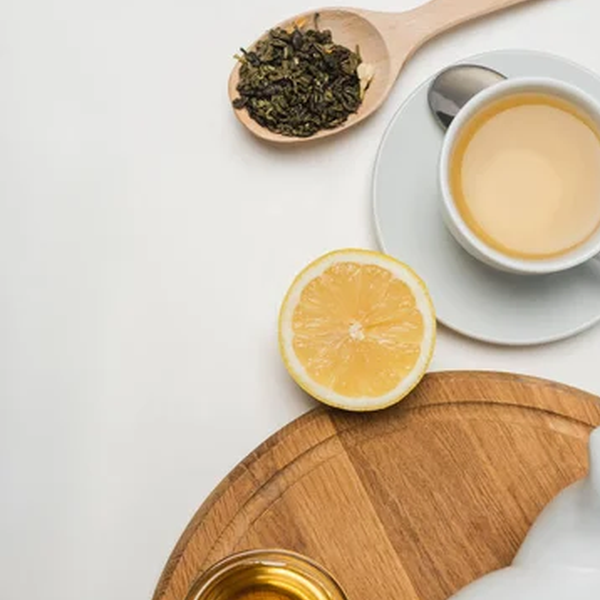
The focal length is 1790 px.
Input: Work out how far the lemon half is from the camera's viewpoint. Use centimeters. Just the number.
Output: 82.6
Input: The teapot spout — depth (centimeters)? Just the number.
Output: 72.7
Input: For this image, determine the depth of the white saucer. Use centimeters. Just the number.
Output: 85.3
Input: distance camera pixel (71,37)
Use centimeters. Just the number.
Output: 90.6
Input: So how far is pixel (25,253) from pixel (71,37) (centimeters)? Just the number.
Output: 11.3
